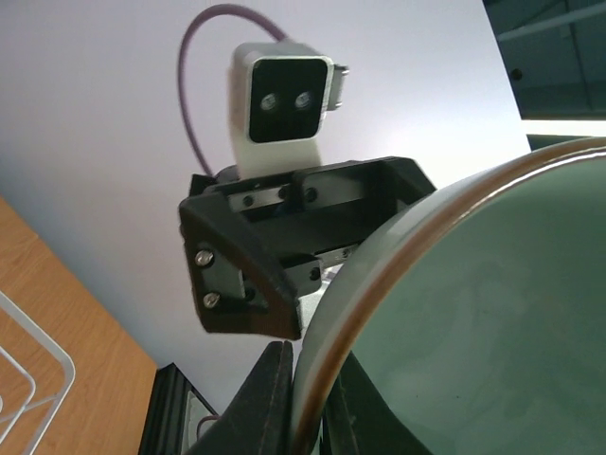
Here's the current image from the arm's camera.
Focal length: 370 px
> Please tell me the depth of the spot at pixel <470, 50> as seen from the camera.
I'd estimate 0.733 m.
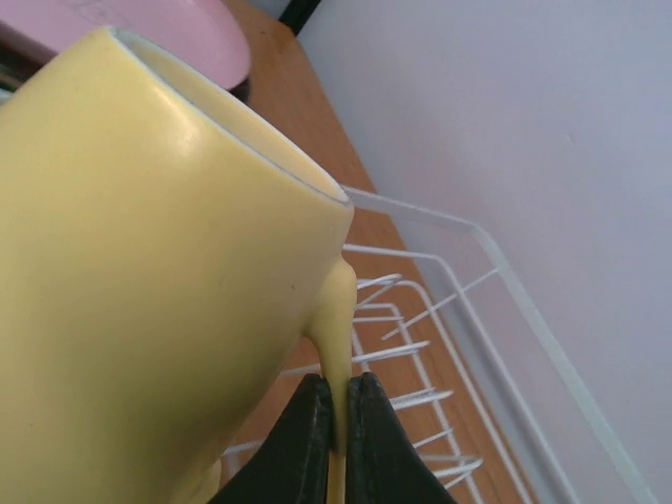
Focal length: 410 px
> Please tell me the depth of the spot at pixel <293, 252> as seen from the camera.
I'd estimate 0.075 m.
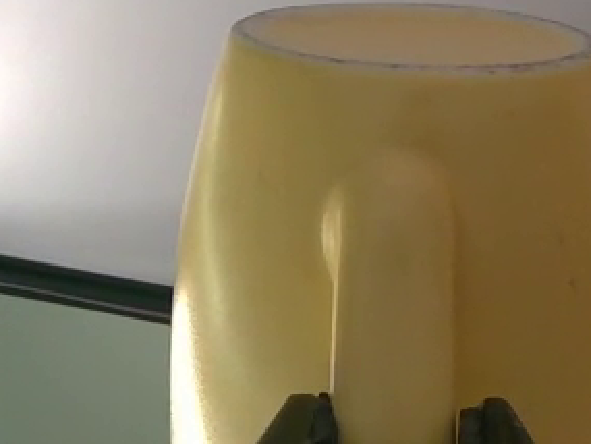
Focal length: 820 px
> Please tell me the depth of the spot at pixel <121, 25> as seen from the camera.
I'd estimate 0.694 m.
